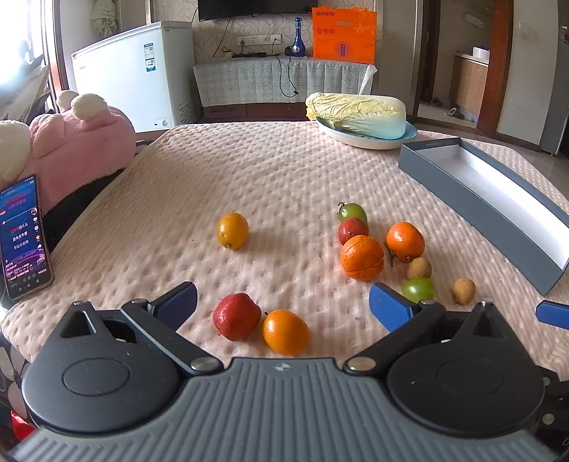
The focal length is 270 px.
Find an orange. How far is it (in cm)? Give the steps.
Location: (362, 252)
Edges: (357, 279), (367, 236)
Size in pixels = √((367 - 357)² + (279 - 236)²) = 44 px
Real size ≈ 3.7 cm
Distance = focal length × real size / size in pixels = 270 × 3.7 / 44 = 22.7 cm
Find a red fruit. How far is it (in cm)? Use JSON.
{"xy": [235, 315], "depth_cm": 17.4}
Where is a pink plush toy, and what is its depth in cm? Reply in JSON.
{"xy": [81, 145], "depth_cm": 29.3}
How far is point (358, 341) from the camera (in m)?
0.181
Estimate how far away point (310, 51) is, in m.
1.677
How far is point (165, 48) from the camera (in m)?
1.269
